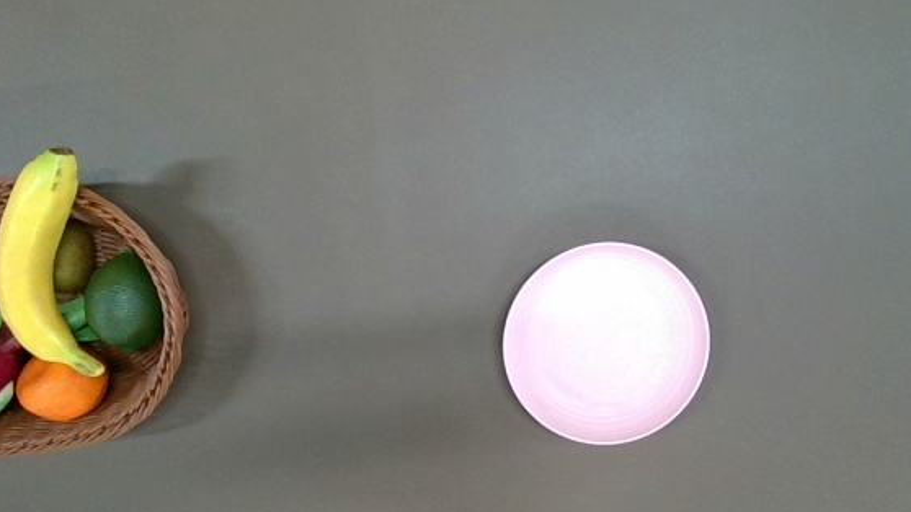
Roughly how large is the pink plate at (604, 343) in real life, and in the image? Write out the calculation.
Real span ≈ 19.9 cm
Edge pixels: (502, 343), (709, 343)
Span in pixels = 709 - 502 = 207 px
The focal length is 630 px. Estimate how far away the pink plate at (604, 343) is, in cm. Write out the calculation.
Distance from the camera = focal length × real span / span in pixels = 630 × 19.9 / 207 = 60.6 cm
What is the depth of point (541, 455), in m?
0.647
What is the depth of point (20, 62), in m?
0.586
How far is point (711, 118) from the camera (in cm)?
58.4
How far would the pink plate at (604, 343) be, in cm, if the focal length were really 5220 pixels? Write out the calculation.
Distance from the camera = focal length × real span / span in pixels = 5220 × 19.9 / 207 = 501.8 cm
